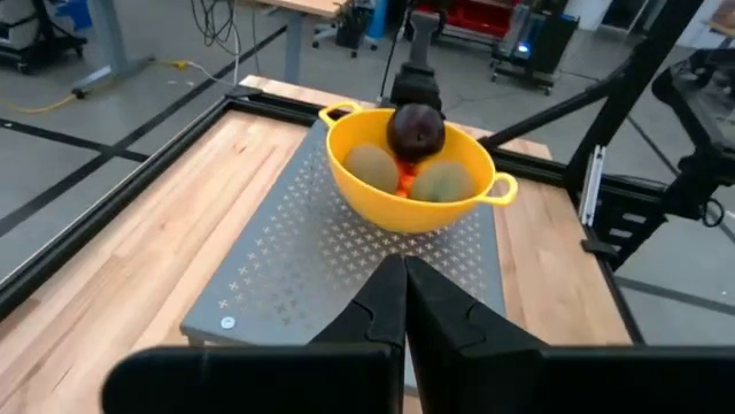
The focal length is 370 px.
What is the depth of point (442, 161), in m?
0.347
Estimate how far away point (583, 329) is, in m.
0.499
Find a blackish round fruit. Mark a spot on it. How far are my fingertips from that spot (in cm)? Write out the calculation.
Where the fingertips would meet: pixel (405, 275), depth ≈ 11.0 cm
Blackish round fruit: pixel (416, 130), depth ≈ 34.9 cm
Ahead = object depth - fingertip depth = 34.9 - 11.0 = 23.9 cm
Right of the fingertips ≈ 3.3 cm
Down from the fingertips ≈ -9.4 cm
Total distance = sqrt(ahead^2 + right^2 + down^2) = sqrt(23.9^2 + 3.3^2 + (-9.4)^2) = 25.9 cm
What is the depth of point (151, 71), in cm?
266.9
